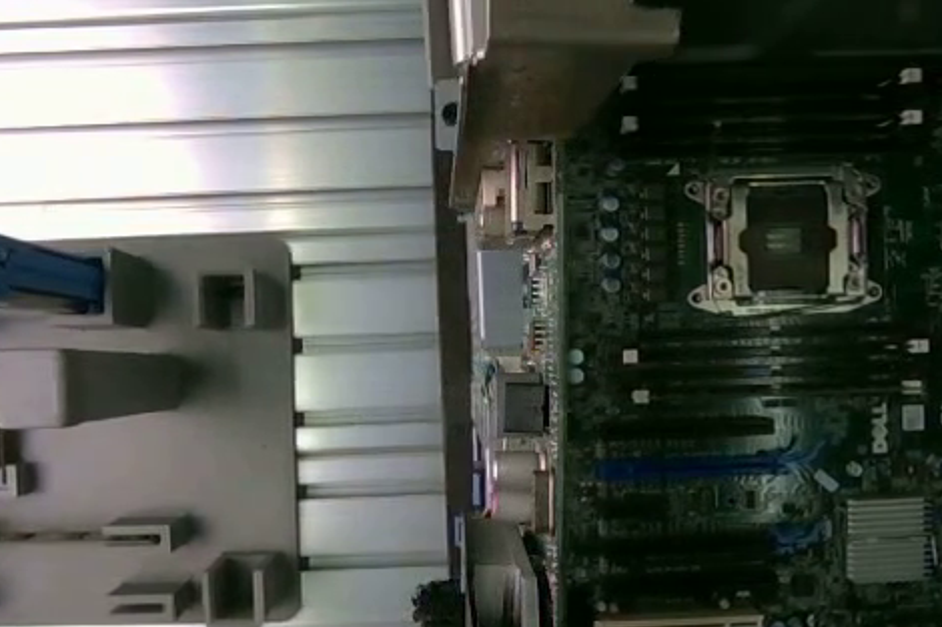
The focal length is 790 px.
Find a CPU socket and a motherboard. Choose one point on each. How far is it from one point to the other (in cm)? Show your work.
CPU socket: at (786, 229), depth ≈ 40.5 cm
Motherboard: at (790, 299), depth ≈ 40.7 cm
Offset in the image plane ≈ 3.6 cm
Depth offset = 40.7 − 40.5 = 0.2 cm
Straight-line distance = √(offset in the image plane² + depth offset²) = √(3.6² + 0.2²) = 3.6 cm
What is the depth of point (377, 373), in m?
0.427
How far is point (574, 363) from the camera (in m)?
0.408
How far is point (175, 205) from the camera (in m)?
0.424
